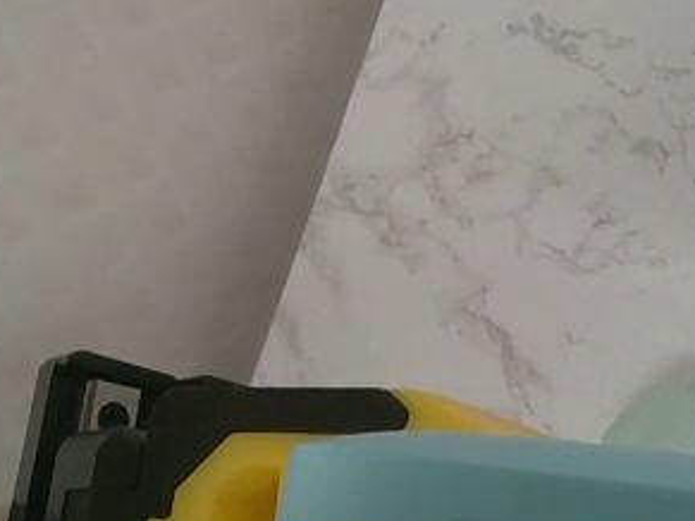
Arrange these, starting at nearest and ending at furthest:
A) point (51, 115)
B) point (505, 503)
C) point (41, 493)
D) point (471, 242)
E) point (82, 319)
point (505, 503)
point (41, 493)
point (471, 242)
point (51, 115)
point (82, 319)

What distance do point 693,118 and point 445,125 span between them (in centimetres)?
18.2

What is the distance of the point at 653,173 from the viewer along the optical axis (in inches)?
18.23

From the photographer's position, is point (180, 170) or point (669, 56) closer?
point (669, 56)

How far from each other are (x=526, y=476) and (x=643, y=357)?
0.401 m

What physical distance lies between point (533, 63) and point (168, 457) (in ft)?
1.517

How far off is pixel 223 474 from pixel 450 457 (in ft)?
0.209

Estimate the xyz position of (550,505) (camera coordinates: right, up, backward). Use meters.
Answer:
(0.013, -0.016, -0.062)

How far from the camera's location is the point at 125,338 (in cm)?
70.9

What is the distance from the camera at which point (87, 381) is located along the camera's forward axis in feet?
0.521

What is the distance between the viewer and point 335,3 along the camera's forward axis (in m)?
0.741

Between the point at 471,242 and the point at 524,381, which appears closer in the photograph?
the point at 524,381

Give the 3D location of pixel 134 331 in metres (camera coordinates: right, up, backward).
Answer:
(-0.161, -0.054, -0.713)

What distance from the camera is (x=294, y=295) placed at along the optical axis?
27.24 inches

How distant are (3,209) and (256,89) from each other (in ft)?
0.680

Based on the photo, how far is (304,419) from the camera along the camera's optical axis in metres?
0.123

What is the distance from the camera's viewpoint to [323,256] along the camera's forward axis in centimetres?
67.5

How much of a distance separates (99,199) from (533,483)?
0.641m

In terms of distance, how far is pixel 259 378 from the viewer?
0.704 meters

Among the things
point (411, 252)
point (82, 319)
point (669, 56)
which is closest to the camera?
point (669, 56)

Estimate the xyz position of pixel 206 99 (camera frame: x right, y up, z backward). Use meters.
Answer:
(-0.104, 0.119, -0.701)

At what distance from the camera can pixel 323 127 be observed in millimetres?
762
